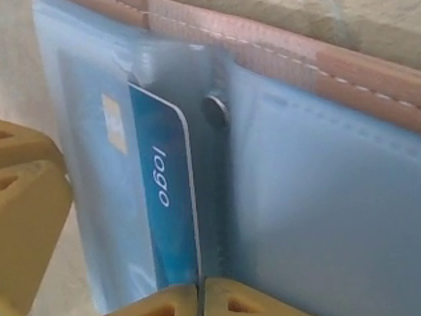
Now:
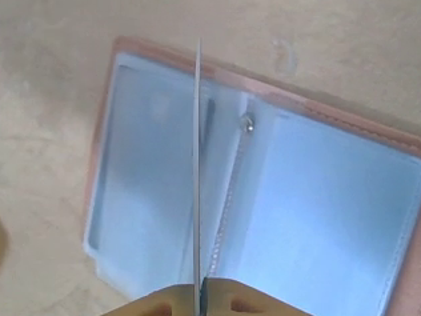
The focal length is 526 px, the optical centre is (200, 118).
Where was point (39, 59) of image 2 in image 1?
[22, 63]
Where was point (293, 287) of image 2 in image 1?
out of view
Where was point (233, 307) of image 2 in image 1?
on the gripper
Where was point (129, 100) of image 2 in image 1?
[88, 137]
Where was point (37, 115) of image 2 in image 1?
hidden
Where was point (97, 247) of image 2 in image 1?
out of view
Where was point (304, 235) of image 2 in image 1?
out of view
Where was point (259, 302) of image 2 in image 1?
on the gripper
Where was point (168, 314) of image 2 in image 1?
on the gripper
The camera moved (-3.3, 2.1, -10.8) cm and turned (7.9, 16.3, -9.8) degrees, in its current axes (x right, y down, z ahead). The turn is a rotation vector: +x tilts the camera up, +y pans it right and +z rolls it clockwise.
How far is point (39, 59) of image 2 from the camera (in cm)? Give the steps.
In image 1: (22, 63)
Lens distortion: small
Without the rotation = (22, 63) rotated by (-7.9, -16.3, 9.8) degrees = (-157, 85)
Shift in x = -157 - 39 = -196 px
Pixels from centre = -157 - 200 = -357 px
Depth = (focal length * move right - pixels from centre * move ahead) / shift = (526 * (-3.3) - (-357) * (-10.8)) / (-196) = (-1735.8 - 3855.6) / (-196) = -5591.4 / (-196) = 28.5 cm
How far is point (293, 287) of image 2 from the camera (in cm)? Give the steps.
In image 1: out of view, so can't triangulate
Estimated depth ~ 18.0 cm
